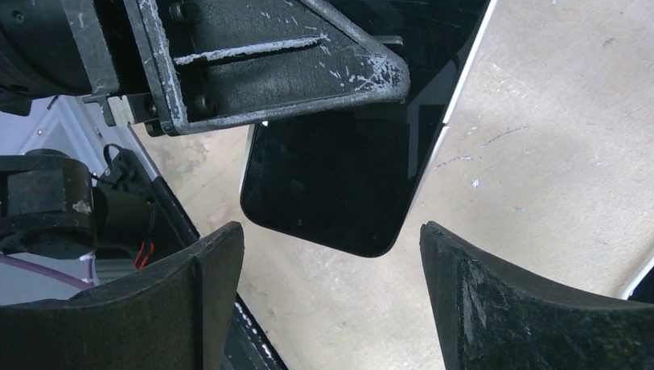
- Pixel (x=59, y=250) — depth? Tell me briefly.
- 31.0 cm, roughly.
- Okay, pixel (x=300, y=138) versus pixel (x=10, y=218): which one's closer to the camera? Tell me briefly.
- pixel (x=300, y=138)
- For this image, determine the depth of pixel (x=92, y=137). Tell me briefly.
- About 49.3 cm from the camera.
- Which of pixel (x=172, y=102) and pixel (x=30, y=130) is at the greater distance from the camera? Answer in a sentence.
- I'd go with pixel (x=30, y=130).
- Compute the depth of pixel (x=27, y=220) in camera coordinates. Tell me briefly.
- 27.5 cm, roughly.
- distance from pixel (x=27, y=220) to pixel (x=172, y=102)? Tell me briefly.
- 24.9 cm
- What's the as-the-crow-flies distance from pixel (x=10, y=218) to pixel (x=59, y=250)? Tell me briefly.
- Close to 5.1 cm.
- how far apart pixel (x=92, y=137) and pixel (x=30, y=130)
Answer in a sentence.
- I'd say 14.9 cm.
